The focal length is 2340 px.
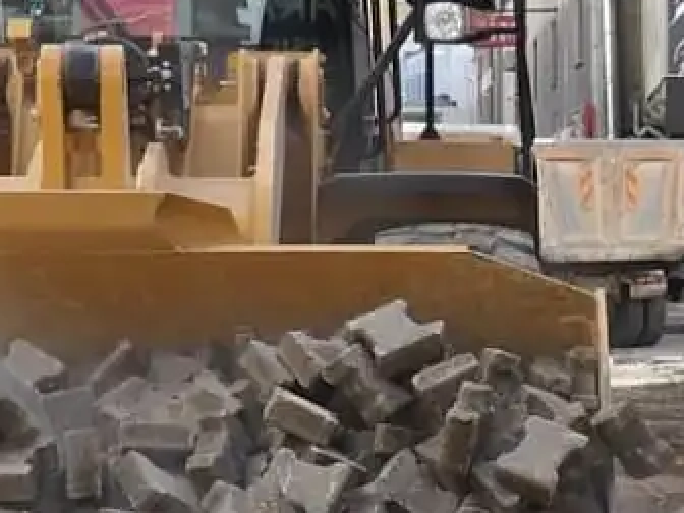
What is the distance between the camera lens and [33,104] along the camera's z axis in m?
8.76

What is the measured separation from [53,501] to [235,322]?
1.05 m

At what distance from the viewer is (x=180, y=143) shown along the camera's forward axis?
8.65 metres

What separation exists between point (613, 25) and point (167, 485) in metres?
37.2

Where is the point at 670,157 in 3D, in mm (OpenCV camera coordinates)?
(4142, -1256, 30086)

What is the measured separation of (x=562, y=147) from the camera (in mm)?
29732

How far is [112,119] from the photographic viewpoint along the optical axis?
8.08m

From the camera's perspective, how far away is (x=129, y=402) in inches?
277

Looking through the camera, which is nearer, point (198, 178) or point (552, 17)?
point (198, 178)

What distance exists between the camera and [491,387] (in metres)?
6.99

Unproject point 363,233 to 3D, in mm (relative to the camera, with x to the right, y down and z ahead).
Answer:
(79, -90, 8939)

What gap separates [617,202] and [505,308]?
2239cm

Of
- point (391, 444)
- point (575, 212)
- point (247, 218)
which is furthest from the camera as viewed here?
point (575, 212)

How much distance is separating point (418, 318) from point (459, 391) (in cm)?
55

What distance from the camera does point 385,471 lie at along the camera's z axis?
6.70 m

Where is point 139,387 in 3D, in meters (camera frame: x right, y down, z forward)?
(-0.62, 0.40, 7.12)

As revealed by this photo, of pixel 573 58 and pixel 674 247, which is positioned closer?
pixel 674 247

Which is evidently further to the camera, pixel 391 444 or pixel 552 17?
pixel 552 17

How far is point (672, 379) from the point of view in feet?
77.7

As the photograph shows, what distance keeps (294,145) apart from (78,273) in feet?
5.37

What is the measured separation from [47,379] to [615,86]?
120ft

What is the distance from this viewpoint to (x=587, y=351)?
7426 mm

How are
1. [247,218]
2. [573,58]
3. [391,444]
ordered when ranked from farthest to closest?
[573,58]
[247,218]
[391,444]
